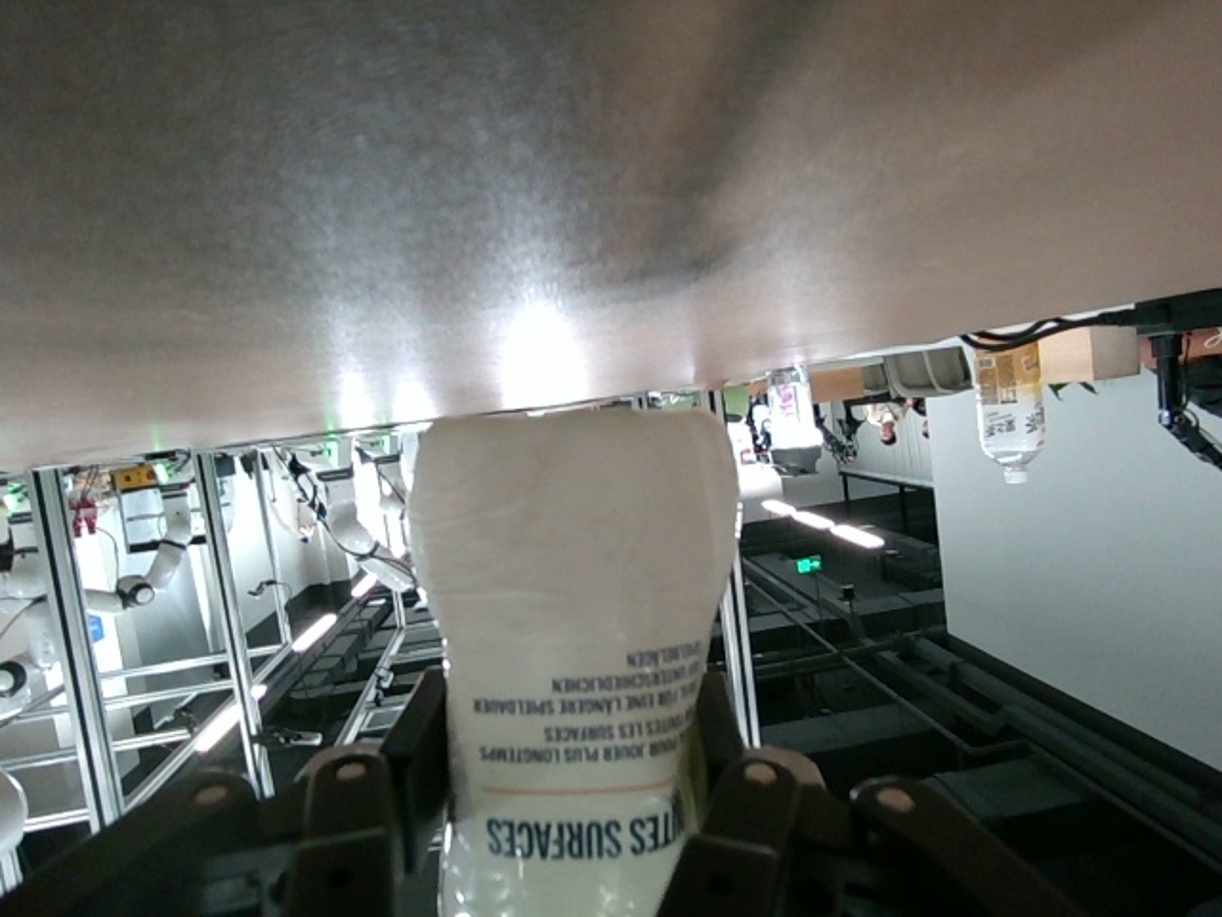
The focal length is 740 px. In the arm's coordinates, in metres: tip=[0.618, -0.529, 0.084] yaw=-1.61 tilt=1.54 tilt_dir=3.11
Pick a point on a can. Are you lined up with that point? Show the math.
Can: at (575, 612)
Going straight down, the gripper lands at: (505, 317)
Error right in the picture ≈ 0.009 m
Error up in the picture ≈ 0.036 m, ignoring height (the point only appears below the landing spot because of the viewpoint)
Picture right, in the arm's axes = (cos(yaw), sin(yaw)) = (cos(-1.61), sin(-1.61)) = (-0.039, -0.999)
Picture up, in the arm's axes = (-sin(yaw), cos(yaw)) = (0.999, -0.039)
Move = error right * picture right + error up * picture up = 0.009 * (-0.039, -0.999) + 0.036 * (0.999, -0.039) = (0.036, -0.010) m
New position = tip + move = (0.618, -0.529) + (0.036, -0.010) = (0.654, -0.539) m
Length of the move = sqrt(0.036^2 + (-0.010)^2) = 0.037 m
Lined up (within 0.02 m)? 0.037 >= 0.02, so no
